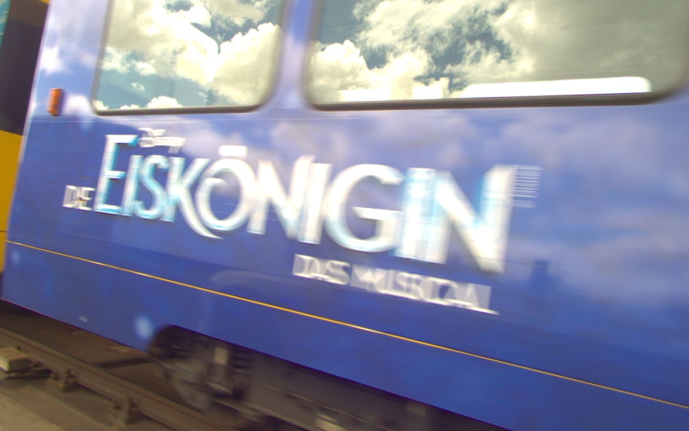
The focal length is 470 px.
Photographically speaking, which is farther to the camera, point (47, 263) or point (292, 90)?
point (47, 263)

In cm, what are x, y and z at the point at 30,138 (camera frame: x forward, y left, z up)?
(333, 230, 54)

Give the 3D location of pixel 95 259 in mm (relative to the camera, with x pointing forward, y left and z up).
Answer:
(2791, 1534, -256)

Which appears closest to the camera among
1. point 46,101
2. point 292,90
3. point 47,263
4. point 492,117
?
point 492,117

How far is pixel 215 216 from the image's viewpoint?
2.39m

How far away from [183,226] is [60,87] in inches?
65.3

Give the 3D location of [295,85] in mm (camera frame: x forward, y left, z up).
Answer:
(2494, 265, 664)

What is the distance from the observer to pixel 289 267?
2.11 metres

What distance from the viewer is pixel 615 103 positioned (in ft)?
5.40

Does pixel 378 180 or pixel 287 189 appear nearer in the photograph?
pixel 378 180

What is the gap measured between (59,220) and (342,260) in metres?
2.12

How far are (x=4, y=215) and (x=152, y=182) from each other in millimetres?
1600

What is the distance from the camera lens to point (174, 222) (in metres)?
2.50

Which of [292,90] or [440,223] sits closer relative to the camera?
[440,223]

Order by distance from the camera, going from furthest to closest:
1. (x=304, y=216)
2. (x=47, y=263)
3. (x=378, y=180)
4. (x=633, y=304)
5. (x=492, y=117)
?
(x=47, y=263)
(x=304, y=216)
(x=378, y=180)
(x=492, y=117)
(x=633, y=304)

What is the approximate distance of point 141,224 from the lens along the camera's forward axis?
8.61ft

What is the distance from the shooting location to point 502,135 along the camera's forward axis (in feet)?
5.87

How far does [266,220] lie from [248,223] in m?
0.10

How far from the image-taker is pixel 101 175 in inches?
113

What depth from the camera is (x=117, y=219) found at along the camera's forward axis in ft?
8.93

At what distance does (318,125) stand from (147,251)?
1.21 metres

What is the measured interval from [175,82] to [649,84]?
7.59ft

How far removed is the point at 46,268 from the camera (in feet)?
10.0
